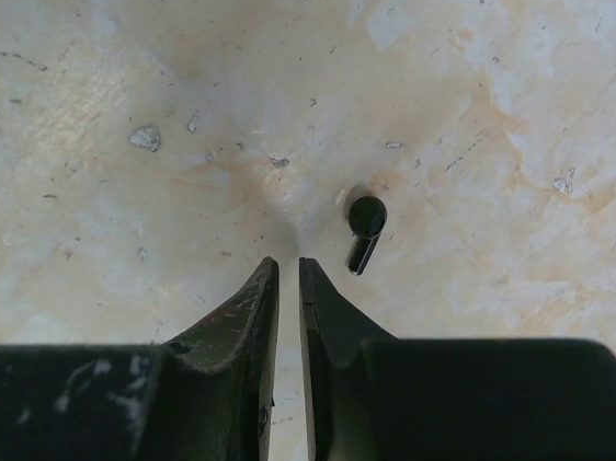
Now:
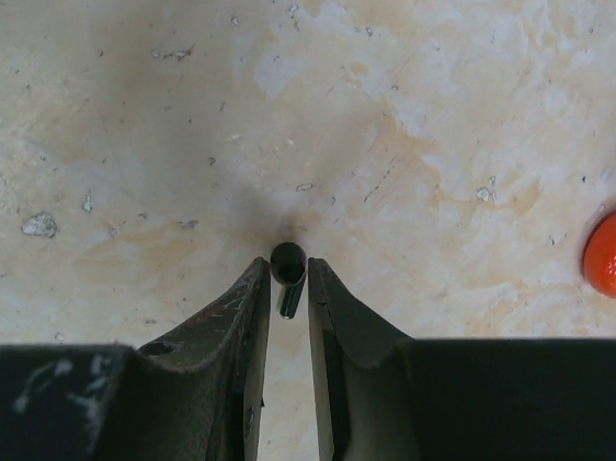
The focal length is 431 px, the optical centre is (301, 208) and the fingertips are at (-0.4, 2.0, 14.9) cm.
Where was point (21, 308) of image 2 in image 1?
[114, 216]
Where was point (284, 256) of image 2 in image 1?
[365, 210]
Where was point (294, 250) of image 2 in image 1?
[376, 204]
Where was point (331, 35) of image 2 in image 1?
out of view
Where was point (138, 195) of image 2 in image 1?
[240, 124]
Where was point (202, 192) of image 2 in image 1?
[298, 132]
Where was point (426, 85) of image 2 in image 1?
[526, 63]
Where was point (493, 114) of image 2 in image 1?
[585, 103]
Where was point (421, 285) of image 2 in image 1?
[484, 267]
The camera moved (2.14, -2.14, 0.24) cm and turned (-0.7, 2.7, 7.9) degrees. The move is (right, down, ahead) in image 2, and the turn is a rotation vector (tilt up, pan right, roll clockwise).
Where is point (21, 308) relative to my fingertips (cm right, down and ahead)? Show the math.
Same point in image 1: (114, 216)
Lens distortion: small
Corrected for the turn = (114, 216) rotated by (0.7, -2.7, -7.9) degrees = (92, 238)
Parallax in x = 92 − 21 = 71 px
Pixels from centre = 92 − 301 = -209 px
Depth = (focal length × move right − pixels from centre × move ahead) ÷ parallax = (431 × 2.14 − (-209) × 0.24) ÷ 71 = (922.34 − (-50.16)) ÷ 71 = 972.5 ÷ 71 = 13.7 cm
Right of the camera = (x − centre x) × depth ÷ focal length = (21 − 301) × 13.7 ÷ 431 = -8.9 cm
Down from the camera = (y − centre y) × depth ÷ focal length = (308 − 208) × 13.7 ÷ 431 = 3.2 cm
Offset = (right, down, depth) − fingertips = (-8.9, 3.2, 13.7) − (-0.4, 2.0, 14.9) = (-8.5, 1.2, -1.2) cm
Between the fingers? no
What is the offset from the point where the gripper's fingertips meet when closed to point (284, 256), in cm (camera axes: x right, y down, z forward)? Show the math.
Same point in image 1: (365, 210)
Lens distortion: small
Corrected for the turn = (365, 210) rotated by (0.7, -2.7, -7.9) degrees = (344, 197)
Parallax in x = 344 − 284 = 60 px
Pixels from centre = 344 − 301 = 43 px
Depth = (focal length × move right − pixels from centre × move ahead) ÷ parallax = (431 × 2.14 − 43 × 0.24) ÷ 60 = (922.34 − 10.32) ÷ 60 = 912.02 ÷ 60 = 15.2 cm
Right of the camera = (x − centre x) × depth ÷ focal length = (284 − 301) × 15.2 ÷ 431 = -0.6 cm
Down from the camera = (y − centre y) × depth ÷ focal length = (256 − 208) × 15.2 ÷ 431 = 1.7 cm
Offset = (right, down, depth) − fingertips = (-0.6, 1.7, 15.2) − (-0.4, 2.0, 14.9) = (-0.2, -0.3, 0.3) cm
Between the fingers? yes
